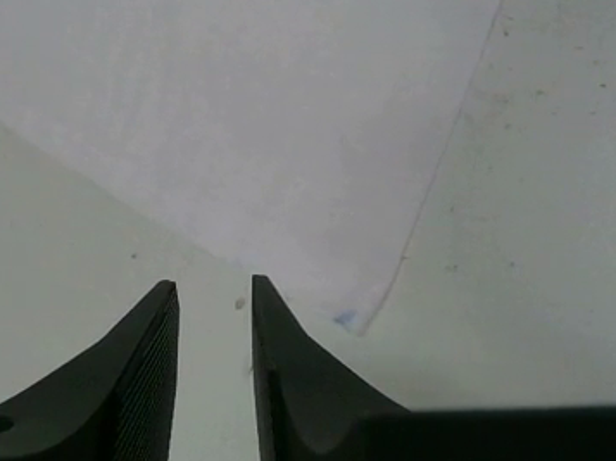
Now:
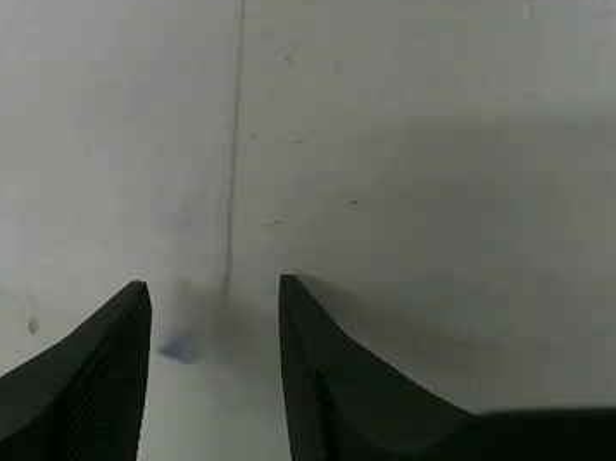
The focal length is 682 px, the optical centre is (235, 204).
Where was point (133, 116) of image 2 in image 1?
[369, 178]
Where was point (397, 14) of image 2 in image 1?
[569, 158]
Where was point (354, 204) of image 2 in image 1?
[513, 264]
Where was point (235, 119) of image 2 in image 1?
[443, 196]
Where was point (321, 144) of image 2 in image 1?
[500, 223]
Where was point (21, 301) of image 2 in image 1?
[236, 283]
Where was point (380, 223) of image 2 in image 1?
[527, 279]
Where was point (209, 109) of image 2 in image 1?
[427, 186]
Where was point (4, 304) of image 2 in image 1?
[221, 283]
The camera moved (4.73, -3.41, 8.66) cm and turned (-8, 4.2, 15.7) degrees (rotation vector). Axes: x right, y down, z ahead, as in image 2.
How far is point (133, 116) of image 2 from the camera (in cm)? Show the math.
Same point in image 1: (369, 178)
Lens distortion: small
Without the rotation = (369, 178) rotated by (8, -4.2, -15.7) degrees = (295, 54)
Disparity in x = 295 - 133 = 162 px
Pixels from centre = 295 - 235 = 60 px
Depth = (focal length × move right - pixels from centre × move ahead) / disparity = (682 × 4.73 - 60 × 8.66) / 162 = (3225.86 - 519.6) / 162 = 2706.26 / 162 = 16.7 cm
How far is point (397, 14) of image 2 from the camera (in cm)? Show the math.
Same point in image 1: (569, 158)
Lens distortion: small
Without the rotation = (569, 158) rotated by (8, -4.2, -15.7) degrees = (480, -18)
Disparity in x = 480 - 397 = 83 px
Pixels from centre = 480 - 235 = 245 px
Depth = (focal length × move right - pixels from centre × move ahead) / disparity = (682 × 4.73 - 245 × 8.66) / 83 = (3225.86 - 2121.7) / 83 = 1104.16 / 83 = 13.3 cm
